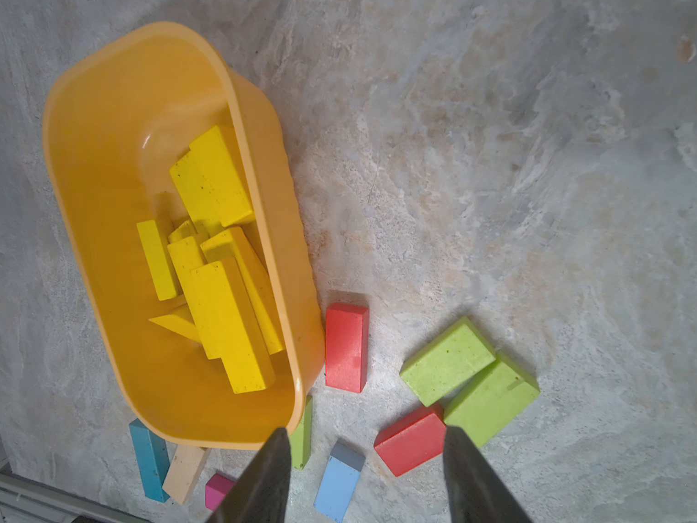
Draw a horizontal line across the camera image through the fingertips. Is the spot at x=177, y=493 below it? yes
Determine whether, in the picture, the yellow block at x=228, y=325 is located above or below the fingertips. above
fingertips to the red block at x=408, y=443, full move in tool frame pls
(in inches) right by 1.1 in, down by 5.1 in and forward by 3.4 in
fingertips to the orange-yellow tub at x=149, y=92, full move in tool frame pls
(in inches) left by 6.3 in, up by 3.5 in and forward by 7.2 in
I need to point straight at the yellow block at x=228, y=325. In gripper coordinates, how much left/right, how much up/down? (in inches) left by 3.9 in and down by 1.8 in
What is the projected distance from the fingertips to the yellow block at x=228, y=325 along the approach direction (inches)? 4.3 in
